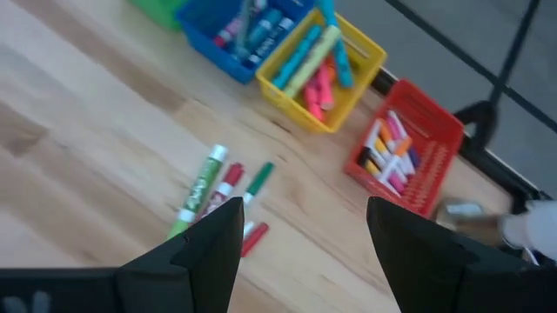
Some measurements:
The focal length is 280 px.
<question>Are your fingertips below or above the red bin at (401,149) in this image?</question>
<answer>below</answer>
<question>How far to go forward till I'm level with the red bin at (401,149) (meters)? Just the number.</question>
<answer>0.268</answer>
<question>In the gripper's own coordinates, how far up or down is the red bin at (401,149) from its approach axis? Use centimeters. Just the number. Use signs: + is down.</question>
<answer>6.7</answer>
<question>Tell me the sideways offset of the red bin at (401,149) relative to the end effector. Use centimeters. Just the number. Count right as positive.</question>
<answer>15.4</answer>
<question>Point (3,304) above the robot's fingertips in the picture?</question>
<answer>no</answer>
